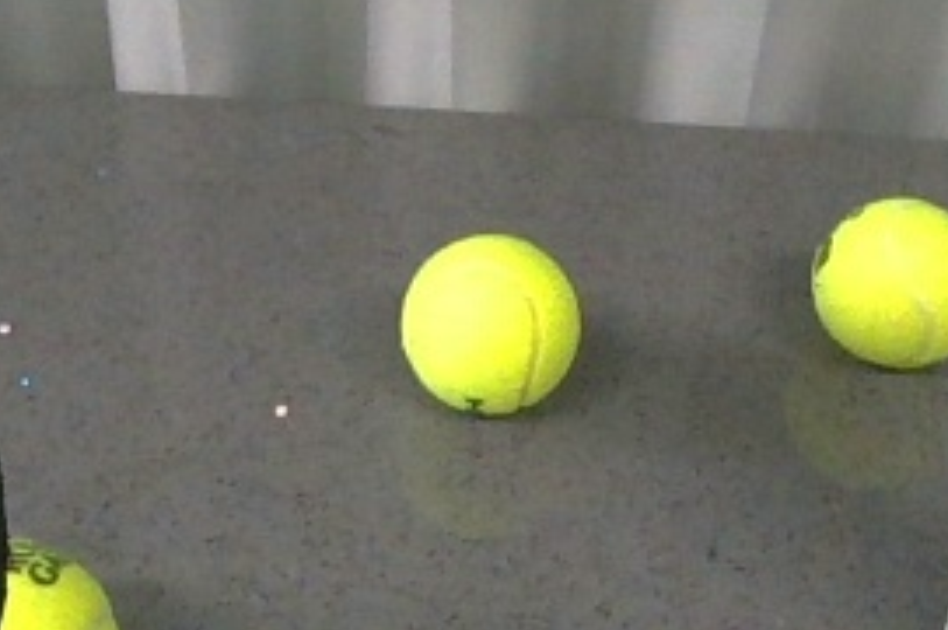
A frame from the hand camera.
(1) Does the ball @ <487, 323> surpass 4 centimetres in width? Write 1 for yes and 0 for no.
Solution: 1
(2) what depth is the ball @ <487, 323> at
I need it in cm. Digits only.
Solution: 50.4
